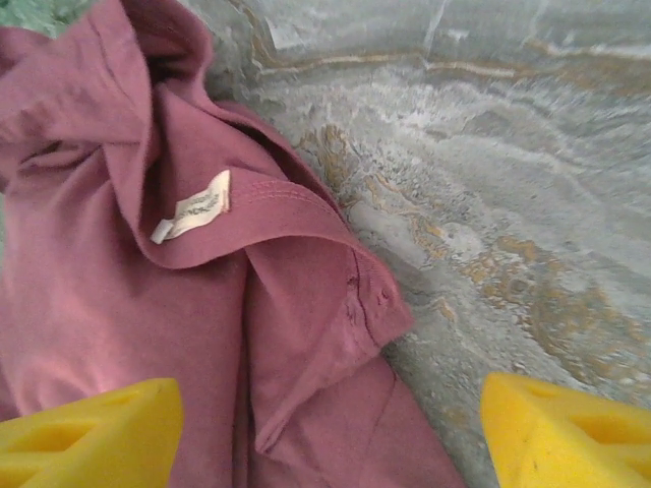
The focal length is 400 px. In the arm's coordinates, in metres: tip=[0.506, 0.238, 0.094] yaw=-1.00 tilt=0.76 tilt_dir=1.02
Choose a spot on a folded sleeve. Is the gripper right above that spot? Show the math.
Folded sleeve: at (356, 305)
Where the gripper would land: (393, 372)
Error right in the picture: about -0.005 m
Error up in the picture: about 0.023 m
Picture right, in the arm's axes = (cos(yaw), sin(yaw)) = (cos(-1.00), sin(-1.00)) = (0.540, -0.841)
Picture up, in the arm's axes = (-sin(yaw), cos(yaw)) = (0.841, 0.540)
Move = error right * picture right + error up * picture up = -0.005 * (0.540, -0.841) + 0.023 * (0.841, 0.540) = (0.017, 0.017) m
Goal = tip + move = (0.506, 0.238) + (0.017, 0.017) = (0.523, 0.255) m
Distance to move = sqrt(0.017^2 + 0.017^2) = 0.024 m
Lined up (within 0.02 m)? 0.024 >= 0.02, so no
